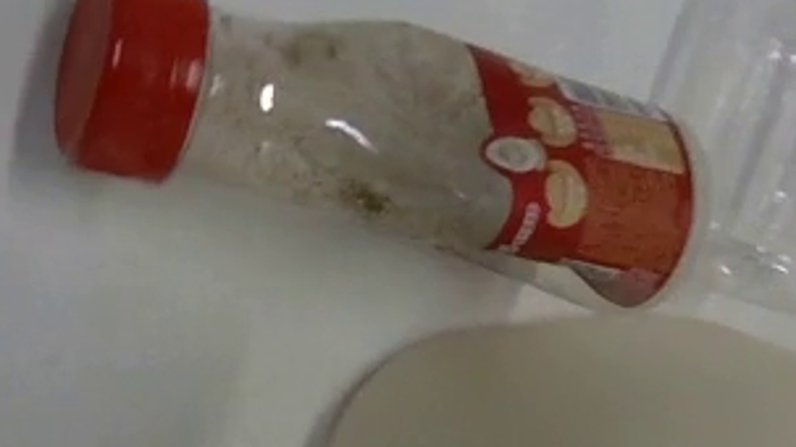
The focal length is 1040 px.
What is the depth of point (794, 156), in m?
0.381
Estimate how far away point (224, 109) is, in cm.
20.0
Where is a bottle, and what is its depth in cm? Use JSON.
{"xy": [450, 145], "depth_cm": 22.2}
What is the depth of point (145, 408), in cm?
25.4
